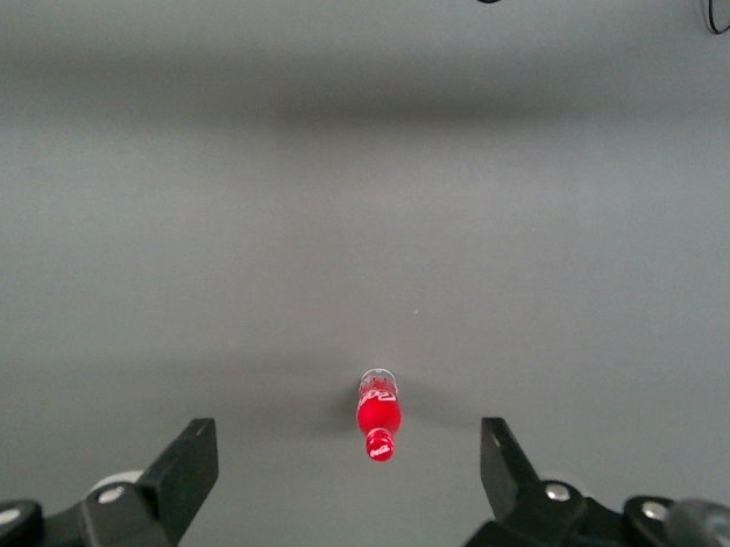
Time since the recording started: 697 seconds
Could you work out the distance between the point at (233, 32) and the small red bottle at (380, 412) (mm)? Answer: 512
Tell me the distance from the viewpoint to the point at (359, 321). Use mm. Answer: 637
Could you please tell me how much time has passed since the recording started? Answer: 697 seconds
What's the distance to the small red bottle at (380, 412) from the camera position (mm)? Answer: 553
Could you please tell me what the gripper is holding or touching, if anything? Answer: The gripper isn't holding or touching anything.
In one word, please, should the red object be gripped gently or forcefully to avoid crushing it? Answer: Gently
How far is the point at (334, 214) from where the picture was taken (mm)? Answer: 621
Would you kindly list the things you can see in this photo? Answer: I can see a small red bottle with white lettering on a plain grey surface, two black gripper fingers with metal screws, and bits of something thin and black at the top edge.
